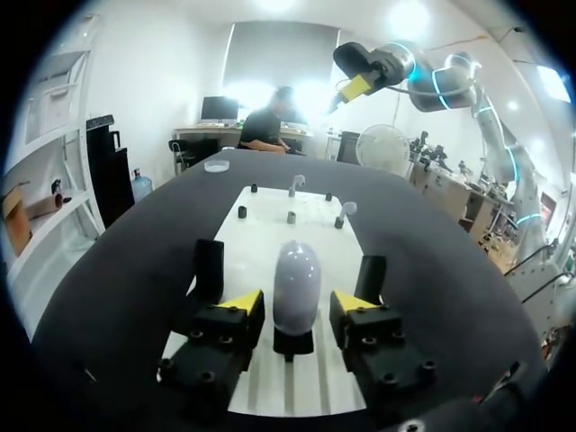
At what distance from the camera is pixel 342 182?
0.429 meters

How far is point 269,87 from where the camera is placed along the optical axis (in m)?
2.199

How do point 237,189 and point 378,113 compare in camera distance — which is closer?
point 237,189

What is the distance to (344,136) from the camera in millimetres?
1312

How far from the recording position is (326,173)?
1.559 ft

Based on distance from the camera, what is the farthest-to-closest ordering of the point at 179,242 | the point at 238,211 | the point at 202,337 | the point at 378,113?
the point at 378,113 > the point at 238,211 > the point at 179,242 > the point at 202,337

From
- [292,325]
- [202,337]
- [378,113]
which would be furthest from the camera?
[378,113]

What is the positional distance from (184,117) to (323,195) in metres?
2.650

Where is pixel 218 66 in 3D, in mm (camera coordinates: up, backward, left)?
(2347, -1980, 1193)

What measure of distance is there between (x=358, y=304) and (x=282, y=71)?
2934 mm

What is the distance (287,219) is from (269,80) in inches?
109.58

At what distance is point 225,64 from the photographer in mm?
1975

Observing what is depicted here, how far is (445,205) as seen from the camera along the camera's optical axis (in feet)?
4.677

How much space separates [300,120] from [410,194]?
6.581 ft

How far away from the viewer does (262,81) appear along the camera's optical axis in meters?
2.148

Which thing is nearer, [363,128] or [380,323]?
[380,323]

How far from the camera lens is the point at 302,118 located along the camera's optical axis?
6.788ft

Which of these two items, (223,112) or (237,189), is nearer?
(237,189)

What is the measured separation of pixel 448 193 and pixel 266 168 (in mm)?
1782

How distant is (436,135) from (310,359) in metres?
3.440

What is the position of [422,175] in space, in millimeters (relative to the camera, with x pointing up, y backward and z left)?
(512, -1761, -1427)

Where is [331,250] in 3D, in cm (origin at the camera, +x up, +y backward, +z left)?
(-3.2, -19.3, -3.6)

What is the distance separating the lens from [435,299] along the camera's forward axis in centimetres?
14.6
